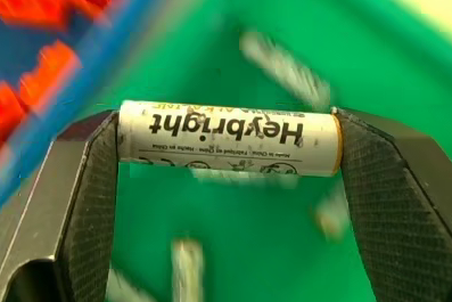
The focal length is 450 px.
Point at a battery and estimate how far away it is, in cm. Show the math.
Location: (228, 137)
Opposite edges: (227, 170), (232, 108)
Size in pixels = √((232 - 227)² + (170 - 108)²) = 62 px
Physical size ≈ 1.3 cm
Distance from the camera = focal length · physical size / size in pixels = 450 · 1.3 / 62 = 9.4 cm
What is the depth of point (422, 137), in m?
0.075
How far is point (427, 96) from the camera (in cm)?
20.3
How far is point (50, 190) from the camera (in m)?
0.068
